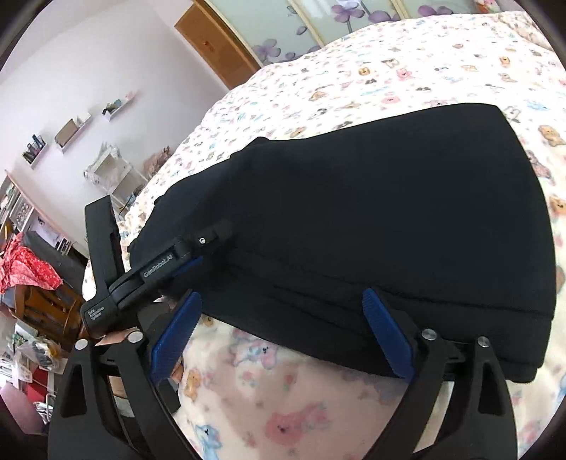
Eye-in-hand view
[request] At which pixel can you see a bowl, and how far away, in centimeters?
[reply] There isn't a bowl in this view.
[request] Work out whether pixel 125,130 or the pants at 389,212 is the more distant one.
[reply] My answer is pixel 125,130.
